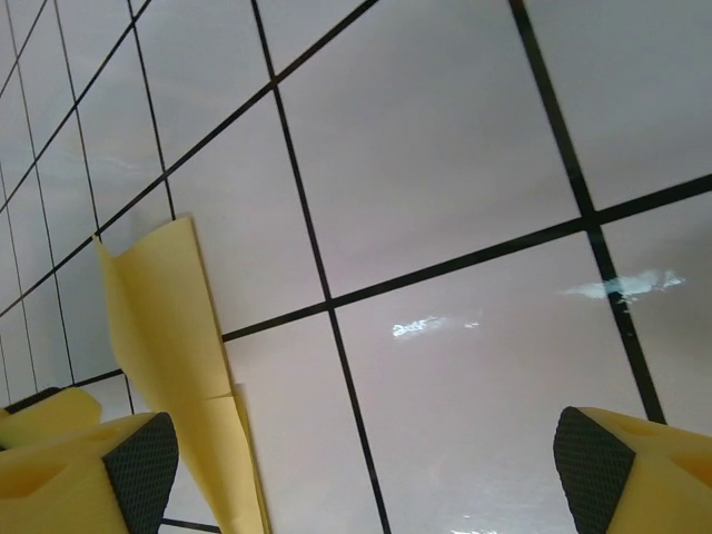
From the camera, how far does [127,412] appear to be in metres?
0.302

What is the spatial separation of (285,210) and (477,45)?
0.099 m

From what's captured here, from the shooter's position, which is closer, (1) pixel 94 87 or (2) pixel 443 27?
(2) pixel 443 27

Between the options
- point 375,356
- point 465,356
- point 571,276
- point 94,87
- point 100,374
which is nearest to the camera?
point 571,276

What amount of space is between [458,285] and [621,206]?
2.02 inches

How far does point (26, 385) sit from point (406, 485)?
45.7 cm

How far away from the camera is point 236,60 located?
0.207 m

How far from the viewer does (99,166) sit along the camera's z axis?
0.307 metres

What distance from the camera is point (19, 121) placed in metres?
0.407

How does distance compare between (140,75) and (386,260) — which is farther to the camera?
(140,75)

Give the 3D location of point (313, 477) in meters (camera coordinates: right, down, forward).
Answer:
(-0.019, 0.090, 0.192)

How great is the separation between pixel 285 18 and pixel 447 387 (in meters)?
0.163

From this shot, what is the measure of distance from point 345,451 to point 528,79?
0.150 meters

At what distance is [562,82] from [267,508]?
0.217 metres

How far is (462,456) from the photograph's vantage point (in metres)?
0.147

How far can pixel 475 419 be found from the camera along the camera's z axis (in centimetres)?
14.3

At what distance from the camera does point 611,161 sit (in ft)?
0.377

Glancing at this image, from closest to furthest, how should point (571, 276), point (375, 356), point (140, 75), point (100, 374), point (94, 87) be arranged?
1. point (571, 276)
2. point (375, 356)
3. point (140, 75)
4. point (94, 87)
5. point (100, 374)

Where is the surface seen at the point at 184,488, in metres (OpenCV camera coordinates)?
(-0.103, 0.130, 0.261)

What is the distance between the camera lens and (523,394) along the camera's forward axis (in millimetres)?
133

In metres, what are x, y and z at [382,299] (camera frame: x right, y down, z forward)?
(0.010, 0.010, 0.163)

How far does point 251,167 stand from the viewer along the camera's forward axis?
0.204 m

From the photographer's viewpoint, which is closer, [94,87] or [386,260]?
[386,260]
